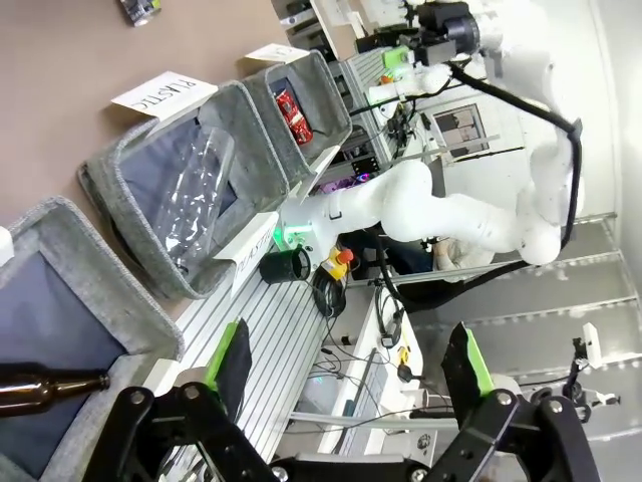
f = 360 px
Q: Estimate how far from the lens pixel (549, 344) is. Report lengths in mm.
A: 2321 mm
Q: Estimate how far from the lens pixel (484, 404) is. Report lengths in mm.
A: 91 mm
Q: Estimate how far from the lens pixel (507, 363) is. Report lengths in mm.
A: 2404 mm
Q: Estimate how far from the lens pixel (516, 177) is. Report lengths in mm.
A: 2830 mm
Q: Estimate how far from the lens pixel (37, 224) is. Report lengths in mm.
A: 314 mm
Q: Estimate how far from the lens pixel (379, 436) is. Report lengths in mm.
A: 1066 mm
